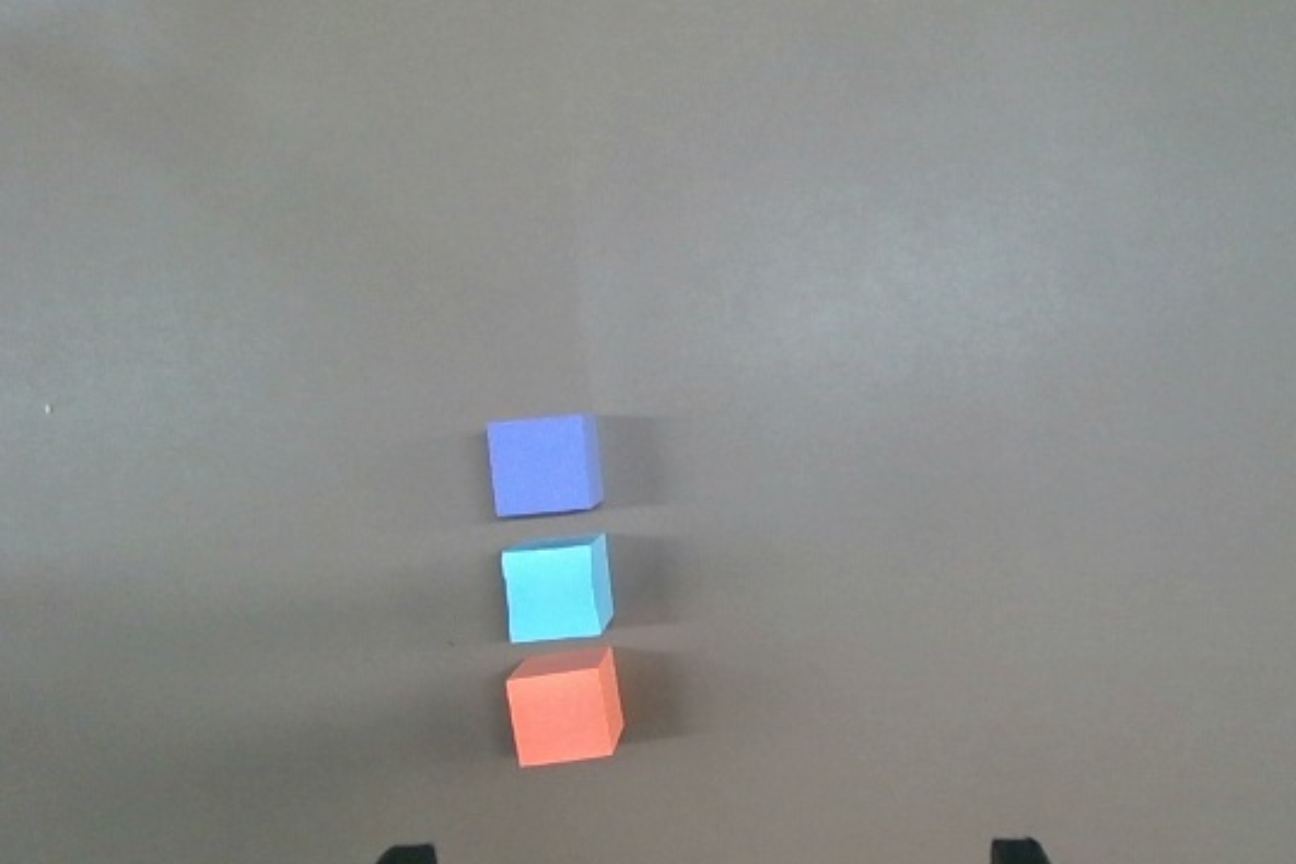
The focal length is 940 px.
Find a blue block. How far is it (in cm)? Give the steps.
Location: (544, 459)
Opposite edges: (490, 470), (598, 461)
Size in the image = √((598 - 490)² + (470 - 461)²) = 108 px
Real size ≈ 6.9 cm
Distance = focal length × real size / size in the image = 940 × 6.9 / 108 = 60.1 cm
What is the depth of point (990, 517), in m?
0.667
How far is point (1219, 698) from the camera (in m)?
0.689
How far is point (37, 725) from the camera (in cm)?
66.2
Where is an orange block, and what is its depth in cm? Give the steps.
Location: (565, 701)
Opposite edges: (512, 714), (617, 699)
Size in the image = √((617 - 512)² + (714 - 699)²) = 106 px
Real size ≈ 6.9 cm
Distance = focal length × real size / size in the image = 940 × 6.9 / 106 = 61.2 cm
